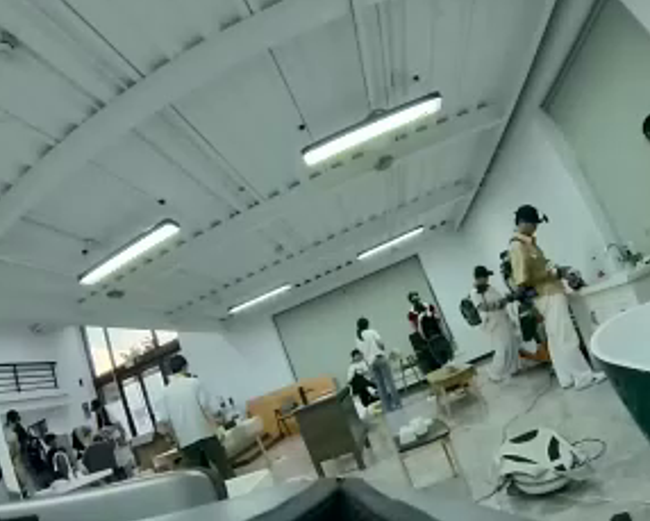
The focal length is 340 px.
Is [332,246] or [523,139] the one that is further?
[332,246]

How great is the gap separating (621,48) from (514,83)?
1.138 m

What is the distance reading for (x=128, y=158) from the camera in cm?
233.8

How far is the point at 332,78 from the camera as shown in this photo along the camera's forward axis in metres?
2.412

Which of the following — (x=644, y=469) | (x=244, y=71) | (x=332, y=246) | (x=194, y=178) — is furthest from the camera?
(x=332, y=246)

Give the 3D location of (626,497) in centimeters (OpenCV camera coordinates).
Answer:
(122.7, 92.5, 90.1)

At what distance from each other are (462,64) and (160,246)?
347.6 cm

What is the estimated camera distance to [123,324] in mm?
4409

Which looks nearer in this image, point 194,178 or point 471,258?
point 194,178

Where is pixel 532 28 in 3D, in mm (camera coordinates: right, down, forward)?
(1609, -1894, 2242)

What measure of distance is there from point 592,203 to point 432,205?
245.0 centimetres

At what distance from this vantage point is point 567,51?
227.7cm

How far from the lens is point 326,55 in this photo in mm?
2204

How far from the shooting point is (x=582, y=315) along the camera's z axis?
255.9cm

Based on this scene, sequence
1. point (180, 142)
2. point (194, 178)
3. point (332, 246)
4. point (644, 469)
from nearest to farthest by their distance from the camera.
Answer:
point (644, 469)
point (180, 142)
point (194, 178)
point (332, 246)

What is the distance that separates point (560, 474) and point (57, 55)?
3208 millimetres

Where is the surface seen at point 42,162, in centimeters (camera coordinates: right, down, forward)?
(-186.1, -69.0, 191.0)

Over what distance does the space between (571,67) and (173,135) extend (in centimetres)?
324.6

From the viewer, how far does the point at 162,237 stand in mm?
2873

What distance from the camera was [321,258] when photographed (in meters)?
5.126

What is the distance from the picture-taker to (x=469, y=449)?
225.3cm

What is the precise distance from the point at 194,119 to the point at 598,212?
3514 millimetres
